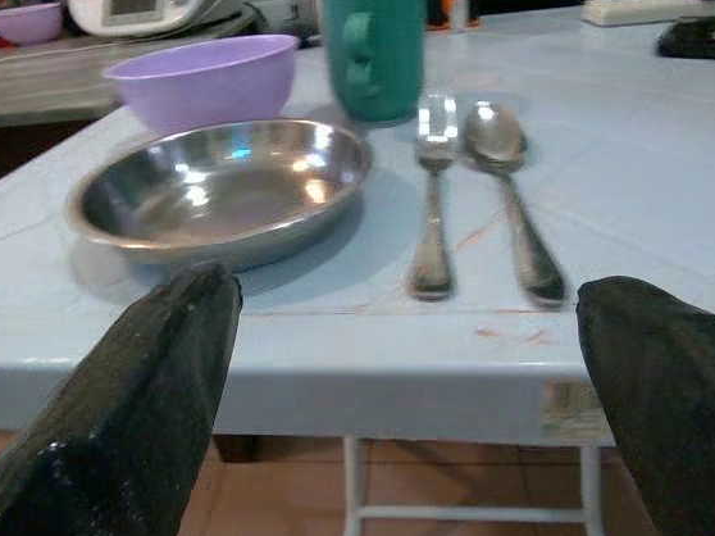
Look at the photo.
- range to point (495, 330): 8.0 inches.
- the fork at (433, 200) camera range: 11.5 inches.
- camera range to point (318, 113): 18.2 inches.
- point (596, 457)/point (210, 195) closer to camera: Point (210, 195).
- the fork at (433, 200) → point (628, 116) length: 7.6 inches.
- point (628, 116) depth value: 14.8 inches.
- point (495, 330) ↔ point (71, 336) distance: 6.9 inches.
